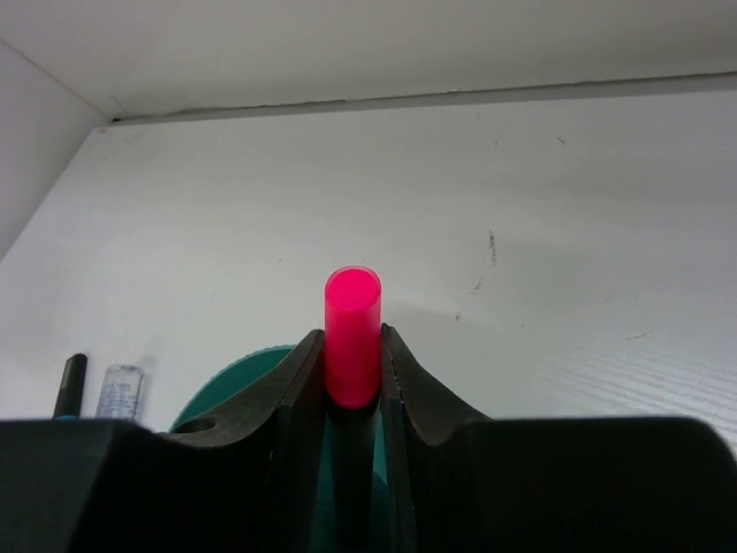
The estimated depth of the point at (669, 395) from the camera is 206 millimetres.
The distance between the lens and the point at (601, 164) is 276 millimetres.
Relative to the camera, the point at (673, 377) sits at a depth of 209 millimetres.
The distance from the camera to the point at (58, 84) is 799 millimetres.
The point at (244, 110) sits 570 millimetres from the camera.
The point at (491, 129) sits 334 millimetres from the camera.
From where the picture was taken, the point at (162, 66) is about 573 millimetres away.
